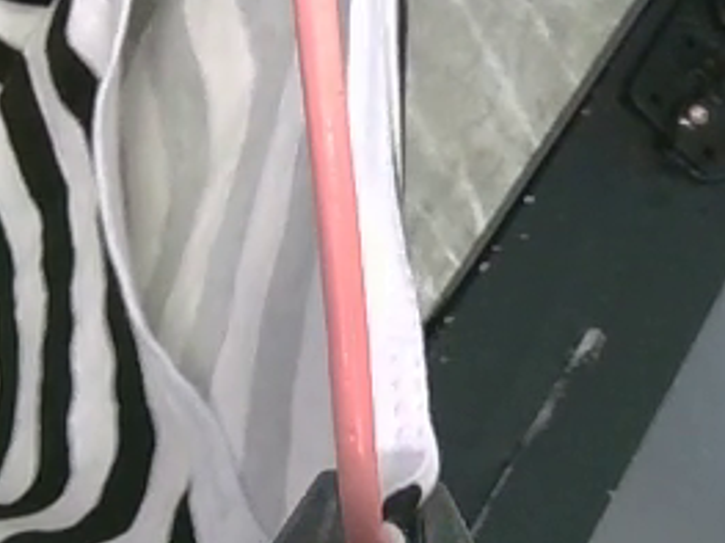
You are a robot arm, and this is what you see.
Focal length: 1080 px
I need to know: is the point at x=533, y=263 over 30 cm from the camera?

Yes

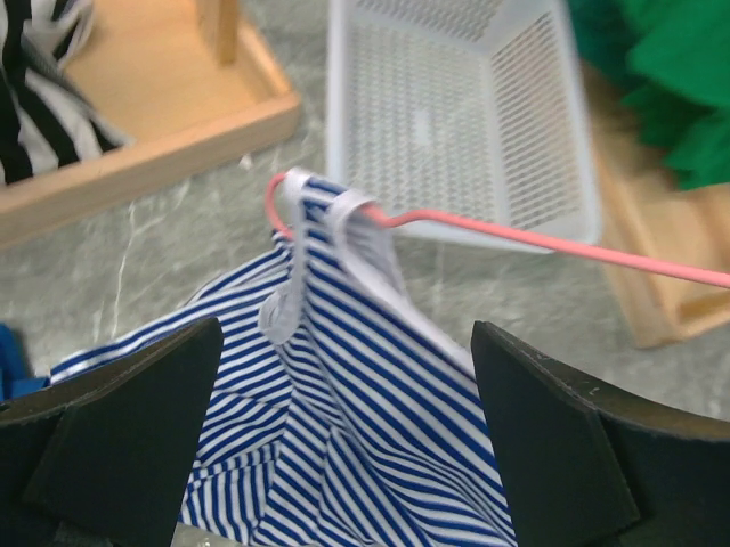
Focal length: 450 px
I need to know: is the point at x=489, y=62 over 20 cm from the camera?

Yes

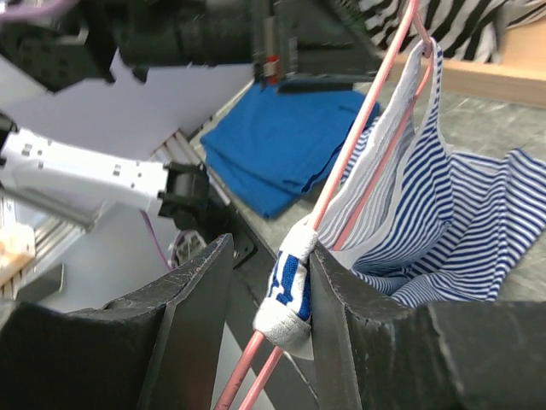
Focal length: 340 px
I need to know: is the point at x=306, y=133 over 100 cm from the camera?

No

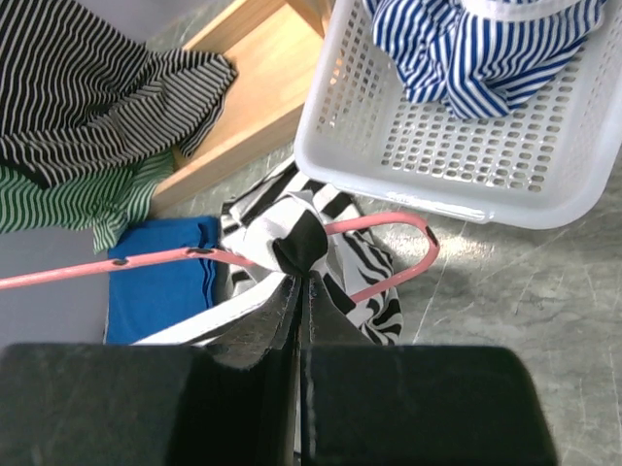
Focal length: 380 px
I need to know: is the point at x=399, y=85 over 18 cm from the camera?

Yes

